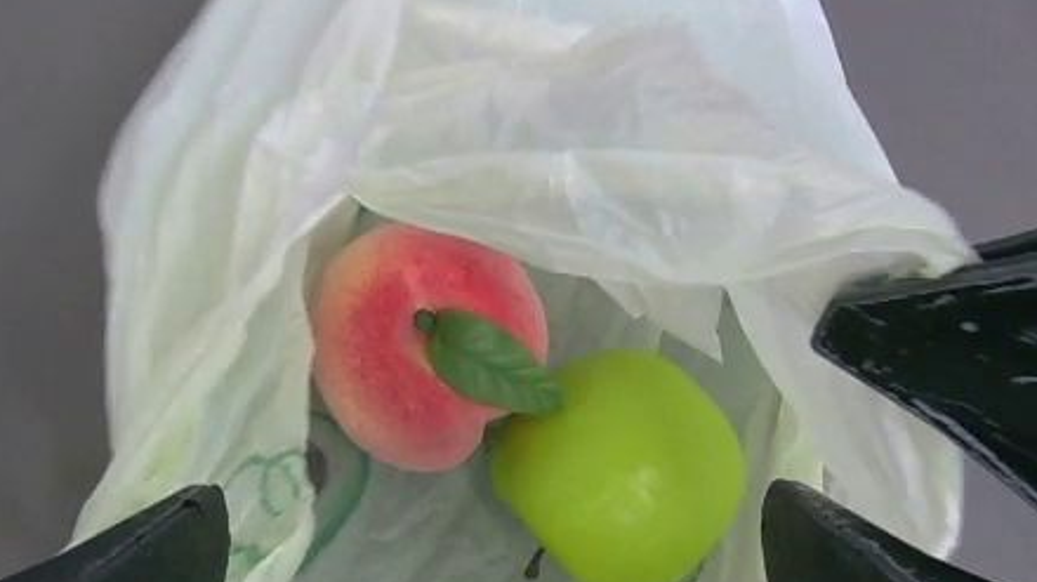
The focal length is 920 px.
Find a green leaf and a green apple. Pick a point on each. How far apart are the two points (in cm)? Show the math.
Green leaf: pixel (491, 361), depth ≈ 26.7 cm
Green apple: pixel (628, 481), depth ≈ 26.7 cm
Difference across the image ≈ 5.3 cm
Depth difference = 26.7 - 26.7 = 0.0 cm
Distance = √(difference across the image² + depth difference²) = √(5.3² + 0.0²) = 5.3 cm
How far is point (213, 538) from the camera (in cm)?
14.4
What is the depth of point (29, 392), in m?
0.288
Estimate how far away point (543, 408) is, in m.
0.274
